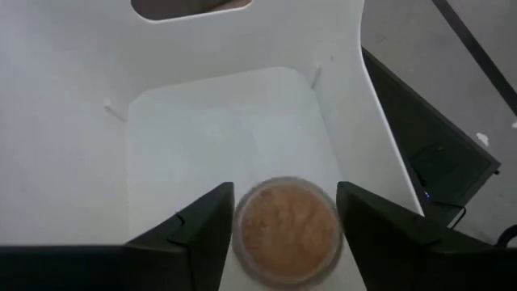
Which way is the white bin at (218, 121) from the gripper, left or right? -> left
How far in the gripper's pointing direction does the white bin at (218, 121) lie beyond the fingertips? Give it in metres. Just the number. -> 0.060
